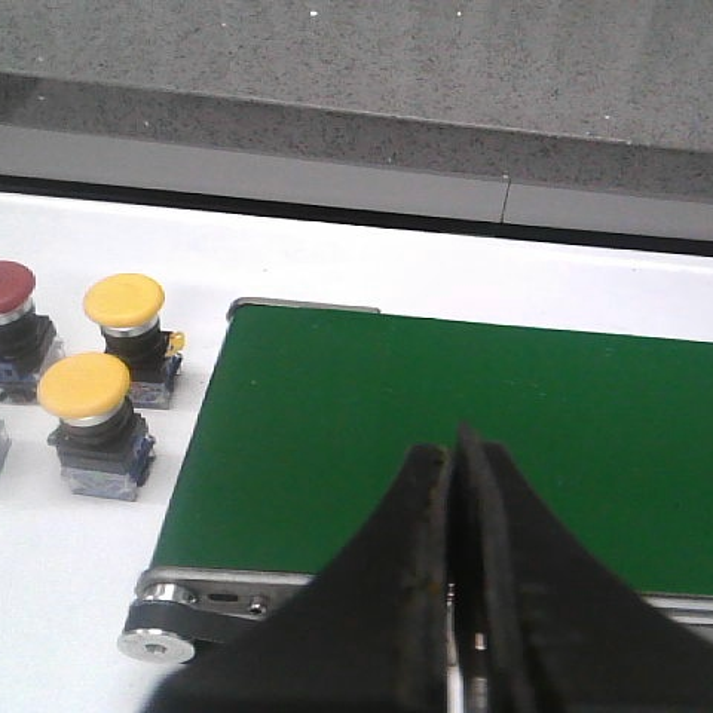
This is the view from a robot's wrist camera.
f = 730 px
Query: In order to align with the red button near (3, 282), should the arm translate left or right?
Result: left
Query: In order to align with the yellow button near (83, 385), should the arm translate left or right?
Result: left
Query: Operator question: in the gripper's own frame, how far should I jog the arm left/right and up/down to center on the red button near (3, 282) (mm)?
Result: left 222 millimetres and down 38 millimetres
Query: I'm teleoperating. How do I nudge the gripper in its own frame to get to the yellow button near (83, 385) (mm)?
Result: left 163 millimetres, down 70 millimetres and forward 208 millimetres
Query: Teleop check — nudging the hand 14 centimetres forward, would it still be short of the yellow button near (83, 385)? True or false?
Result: true
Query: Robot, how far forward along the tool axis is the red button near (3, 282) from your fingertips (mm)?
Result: 262 millimetres
